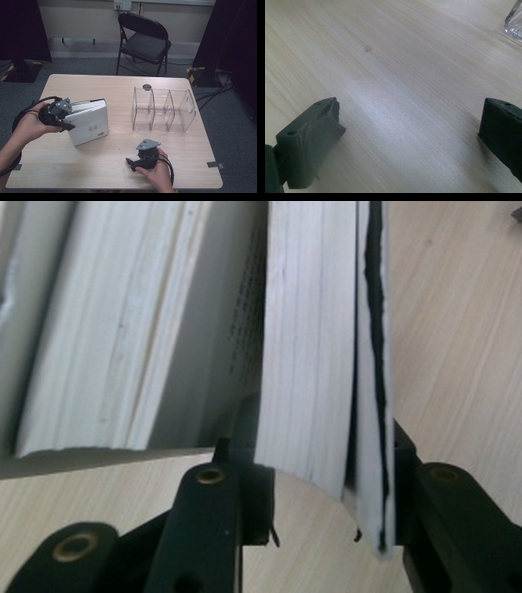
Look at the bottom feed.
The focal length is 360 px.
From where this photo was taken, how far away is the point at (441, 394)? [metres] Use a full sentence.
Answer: In camera coordinates, the point at (441, 394) has a depth of 0.243 metres.
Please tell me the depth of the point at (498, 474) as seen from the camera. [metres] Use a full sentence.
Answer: The point at (498, 474) appears at a camera distance of 0.230 metres.
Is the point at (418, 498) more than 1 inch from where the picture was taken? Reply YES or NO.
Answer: YES.
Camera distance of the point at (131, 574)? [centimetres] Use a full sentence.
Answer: The camera is separated from the point at (131, 574) by 6.1 centimetres.
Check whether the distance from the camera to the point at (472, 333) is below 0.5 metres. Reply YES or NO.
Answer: YES.
